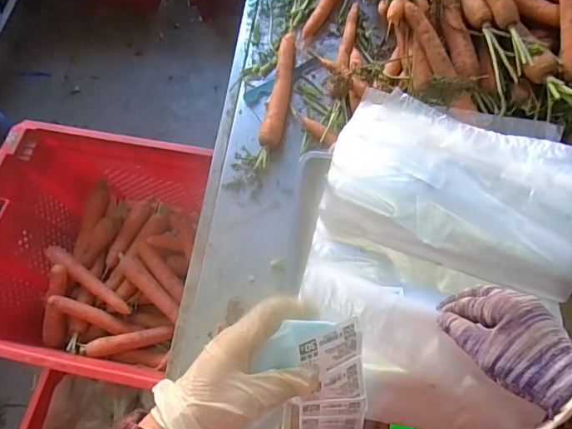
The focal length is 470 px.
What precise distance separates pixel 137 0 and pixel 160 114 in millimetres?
480

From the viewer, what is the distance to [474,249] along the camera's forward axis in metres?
0.483

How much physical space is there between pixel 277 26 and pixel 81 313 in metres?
0.664

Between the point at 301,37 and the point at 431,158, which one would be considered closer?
the point at 431,158

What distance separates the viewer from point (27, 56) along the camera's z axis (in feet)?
5.855

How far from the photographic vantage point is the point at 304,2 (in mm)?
807

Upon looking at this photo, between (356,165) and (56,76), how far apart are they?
166.9 centimetres

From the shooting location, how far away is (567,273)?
455 millimetres

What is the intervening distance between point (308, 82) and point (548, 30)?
34.9 centimetres

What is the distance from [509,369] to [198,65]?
5.458ft

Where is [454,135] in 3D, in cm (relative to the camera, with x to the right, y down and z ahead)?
(19.7, -9.3, 53.1)

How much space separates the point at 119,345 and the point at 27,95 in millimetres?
1282

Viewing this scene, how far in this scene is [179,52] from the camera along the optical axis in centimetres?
181.1

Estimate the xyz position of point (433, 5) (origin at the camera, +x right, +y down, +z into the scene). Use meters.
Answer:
(0.208, -0.293, 0.635)

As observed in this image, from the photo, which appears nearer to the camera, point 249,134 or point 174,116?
point 249,134

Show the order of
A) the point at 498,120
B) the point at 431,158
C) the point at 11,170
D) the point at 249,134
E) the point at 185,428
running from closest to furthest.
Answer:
the point at 185,428, the point at 431,158, the point at 498,120, the point at 249,134, the point at 11,170

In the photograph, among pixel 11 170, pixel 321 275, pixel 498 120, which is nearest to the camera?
pixel 321 275

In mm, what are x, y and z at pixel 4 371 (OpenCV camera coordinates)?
(-798, 445, 1390)

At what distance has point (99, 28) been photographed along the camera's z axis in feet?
5.942

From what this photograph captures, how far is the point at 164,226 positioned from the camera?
106.4 centimetres

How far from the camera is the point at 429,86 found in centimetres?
60.8

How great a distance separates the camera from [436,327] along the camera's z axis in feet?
1.447

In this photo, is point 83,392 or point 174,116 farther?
point 174,116
